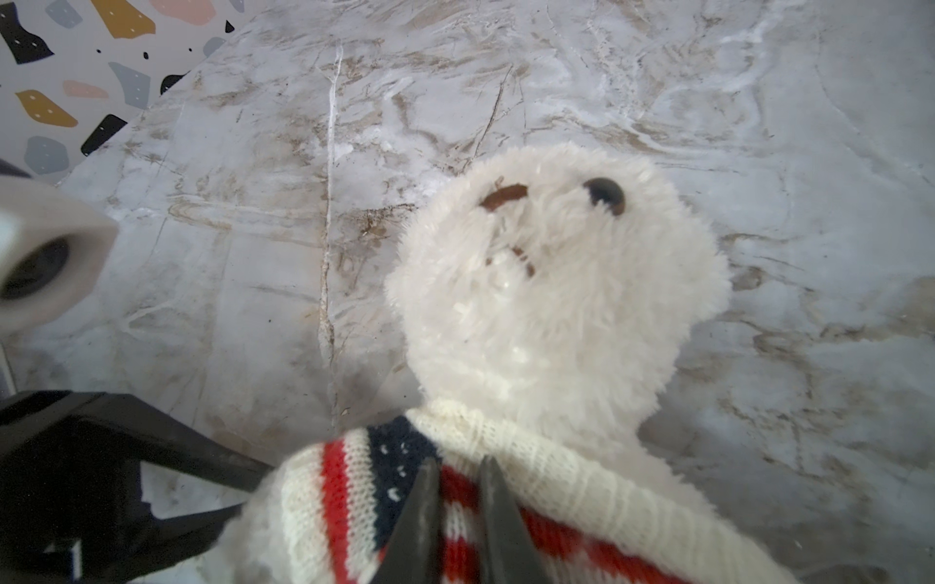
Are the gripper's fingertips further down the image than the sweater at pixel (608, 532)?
No.

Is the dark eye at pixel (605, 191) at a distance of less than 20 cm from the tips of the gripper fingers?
yes

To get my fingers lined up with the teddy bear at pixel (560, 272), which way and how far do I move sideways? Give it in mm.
With respect to the gripper tips, the lateral displacement of the teddy bear at pixel (560, 272) is 34 mm right.

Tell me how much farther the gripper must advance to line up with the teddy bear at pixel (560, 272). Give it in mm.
The remaining forward travel before the fingers are even with the teddy bear at pixel (560, 272) is 35 mm.

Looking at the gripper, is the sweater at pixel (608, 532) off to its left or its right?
To line up with the sweater at pixel (608, 532), the gripper must shift right.

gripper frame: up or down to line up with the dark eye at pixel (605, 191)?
In the tool frame, the vertical direction toward the dark eye at pixel (605, 191) is up.

